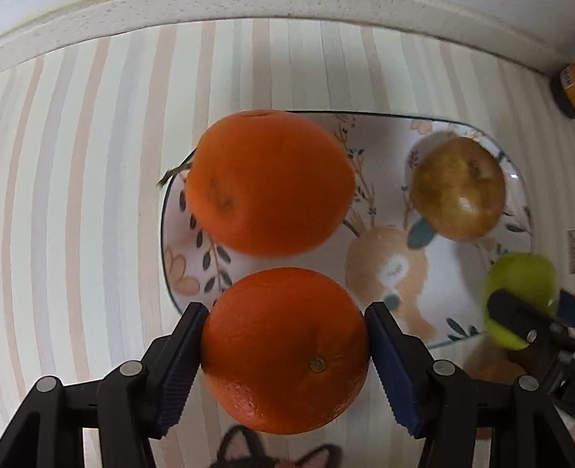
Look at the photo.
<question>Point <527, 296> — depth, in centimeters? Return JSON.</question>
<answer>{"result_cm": 13.5}</answer>
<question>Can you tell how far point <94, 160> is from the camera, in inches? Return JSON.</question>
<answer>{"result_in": 7.7}</answer>
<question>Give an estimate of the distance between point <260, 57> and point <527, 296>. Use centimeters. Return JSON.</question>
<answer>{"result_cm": 25.2}</answer>
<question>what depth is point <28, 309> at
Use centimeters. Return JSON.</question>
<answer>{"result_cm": 17.7}</answer>
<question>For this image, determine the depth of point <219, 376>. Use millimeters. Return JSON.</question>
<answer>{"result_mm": 89}</answer>
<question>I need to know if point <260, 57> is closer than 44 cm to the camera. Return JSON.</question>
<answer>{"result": true}</answer>
